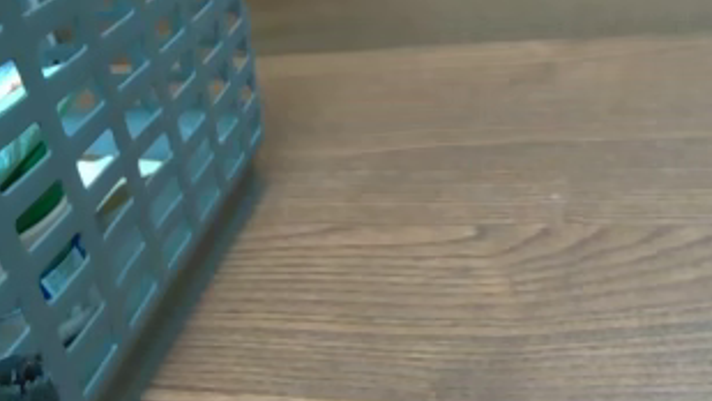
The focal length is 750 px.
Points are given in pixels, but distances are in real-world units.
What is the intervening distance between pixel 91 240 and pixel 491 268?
19.0cm

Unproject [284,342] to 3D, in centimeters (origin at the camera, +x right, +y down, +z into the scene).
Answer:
(-3.3, 6.6, 36.9)

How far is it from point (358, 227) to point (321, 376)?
4.42 inches

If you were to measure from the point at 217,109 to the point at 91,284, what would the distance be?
0.406 ft

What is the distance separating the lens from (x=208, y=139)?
1.262 ft

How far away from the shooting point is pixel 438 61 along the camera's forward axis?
0.61m

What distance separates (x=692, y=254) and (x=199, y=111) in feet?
0.83

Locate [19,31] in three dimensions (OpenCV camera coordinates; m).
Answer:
(-0.106, -0.054, 0.245)

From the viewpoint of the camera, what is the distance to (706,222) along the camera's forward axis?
373 mm

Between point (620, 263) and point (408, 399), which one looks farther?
point (620, 263)

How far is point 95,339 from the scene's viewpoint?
0.31 meters

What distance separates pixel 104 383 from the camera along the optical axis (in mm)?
318

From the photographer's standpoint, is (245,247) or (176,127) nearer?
(176,127)

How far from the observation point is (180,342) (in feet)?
1.26

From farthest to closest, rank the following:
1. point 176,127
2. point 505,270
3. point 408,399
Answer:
point 505,270 → point 176,127 → point 408,399

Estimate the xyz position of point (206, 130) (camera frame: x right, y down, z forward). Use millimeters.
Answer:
(-73, -35, 377)

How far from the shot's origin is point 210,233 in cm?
41.7

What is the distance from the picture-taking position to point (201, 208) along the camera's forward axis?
387 millimetres

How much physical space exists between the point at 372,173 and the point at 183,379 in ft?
0.58

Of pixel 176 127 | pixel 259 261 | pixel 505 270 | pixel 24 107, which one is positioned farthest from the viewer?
pixel 259 261

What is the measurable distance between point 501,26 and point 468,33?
29 millimetres

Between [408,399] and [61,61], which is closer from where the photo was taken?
[61,61]

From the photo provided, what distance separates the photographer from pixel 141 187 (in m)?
0.33
